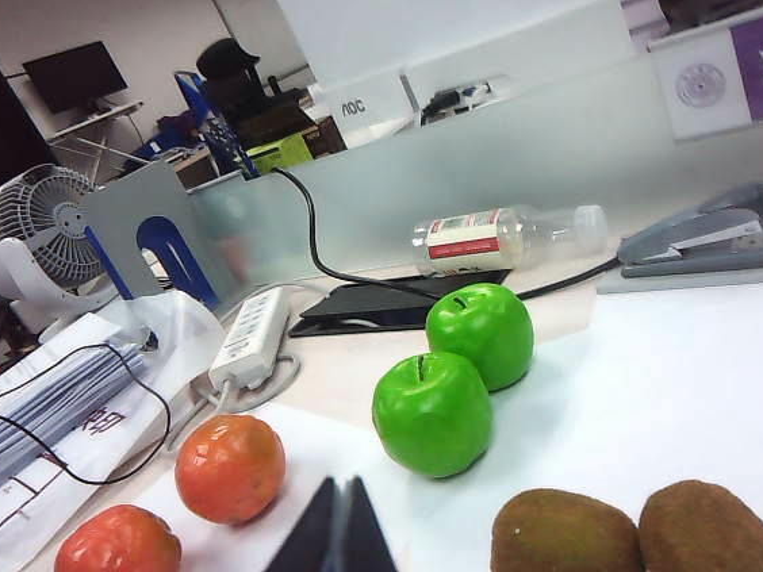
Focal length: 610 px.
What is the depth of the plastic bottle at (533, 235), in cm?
64.1
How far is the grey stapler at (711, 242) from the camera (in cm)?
48.8
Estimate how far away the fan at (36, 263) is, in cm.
95.9
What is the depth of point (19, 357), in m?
1.161
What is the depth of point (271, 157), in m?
1.078
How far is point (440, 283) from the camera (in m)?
0.674
